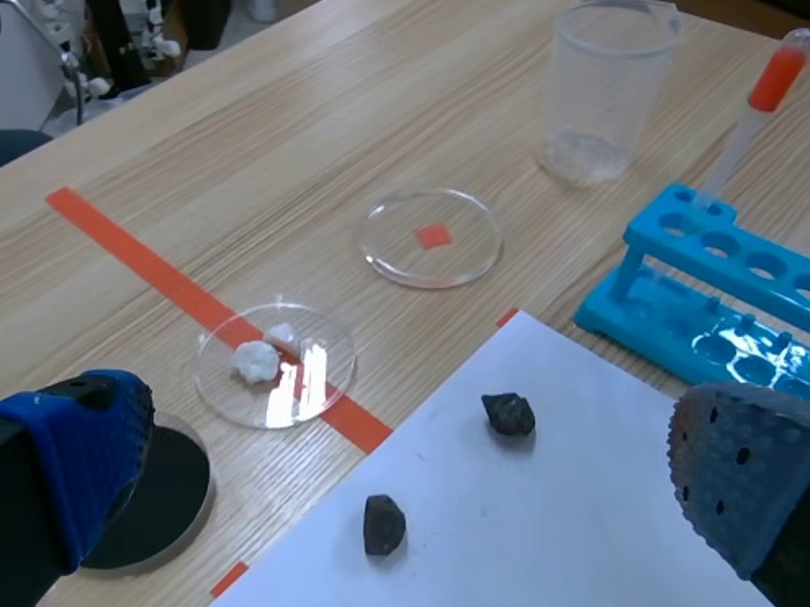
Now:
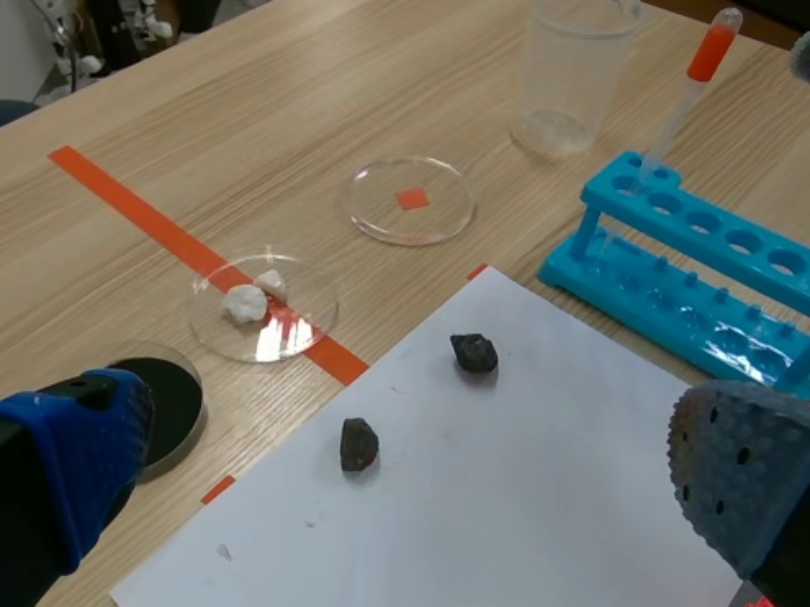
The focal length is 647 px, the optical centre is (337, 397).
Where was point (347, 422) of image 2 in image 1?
[371, 501]
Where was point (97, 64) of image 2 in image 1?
[105, 86]
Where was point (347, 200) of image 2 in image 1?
[363, 239]
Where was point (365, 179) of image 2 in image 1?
[382, 215]
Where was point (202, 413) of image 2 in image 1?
[210, 489]
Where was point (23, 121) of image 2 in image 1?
[22, 161]
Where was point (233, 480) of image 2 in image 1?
[245, 567]
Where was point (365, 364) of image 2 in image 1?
[388, 427]
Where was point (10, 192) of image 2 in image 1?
[5, 240]
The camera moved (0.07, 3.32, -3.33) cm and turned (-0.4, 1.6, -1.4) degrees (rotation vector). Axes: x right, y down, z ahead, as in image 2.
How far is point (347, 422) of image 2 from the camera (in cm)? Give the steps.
Same point in image 1: (371, 501)
Lens distortion: small
With the camera's turn undone = (371, 501) rotated by (0.4, -1.6, 1.4) degrees = (350, 497)
Disparity in y = 497 - 422 = 75 px
Pixels from centre = 497 - 397 = 100 px
Depth = (focal length · move down - pixels from centre · move ahead) / disparity = (647 · 3.32 - 100 · (-3.33)) / 75 = (2148.04 - (-333)) / 75 = 2481.04 / 75 = 33.1 cm
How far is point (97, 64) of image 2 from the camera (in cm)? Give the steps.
Same point in image 1: (105, 86)
Lens distortion: small
With the camera's turn undone = (105, 86) rotated by (0.4, -1.6, 1.4) degrees = (91, 71)
Disparity in y = 71 - 64 = 7 px, too small to triangulate
Estimated depth ≈ 168.5 cm
